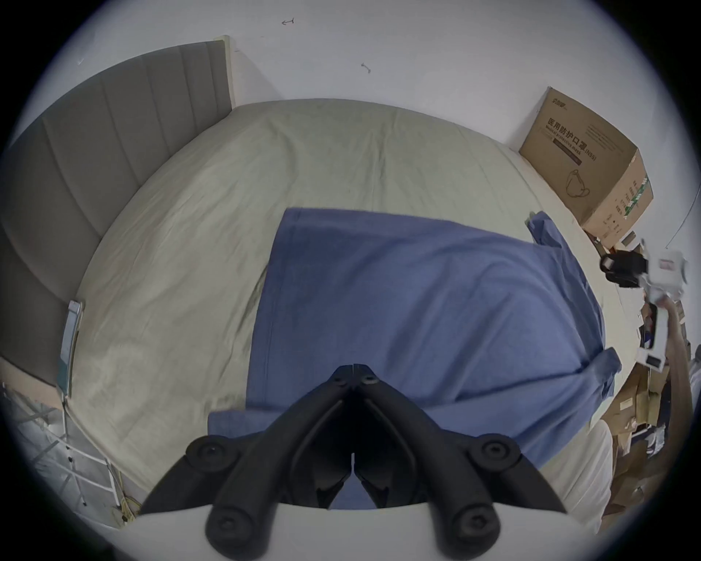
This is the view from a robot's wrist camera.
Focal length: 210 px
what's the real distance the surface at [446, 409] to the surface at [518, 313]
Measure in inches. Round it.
7
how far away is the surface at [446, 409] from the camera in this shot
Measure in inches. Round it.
6
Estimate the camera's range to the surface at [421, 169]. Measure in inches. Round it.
14
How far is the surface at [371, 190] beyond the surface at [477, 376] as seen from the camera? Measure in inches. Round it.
5
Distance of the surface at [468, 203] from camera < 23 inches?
Yes.
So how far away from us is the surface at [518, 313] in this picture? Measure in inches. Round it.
9
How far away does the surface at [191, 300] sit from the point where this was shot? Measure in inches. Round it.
7
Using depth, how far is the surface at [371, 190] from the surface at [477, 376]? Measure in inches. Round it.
11
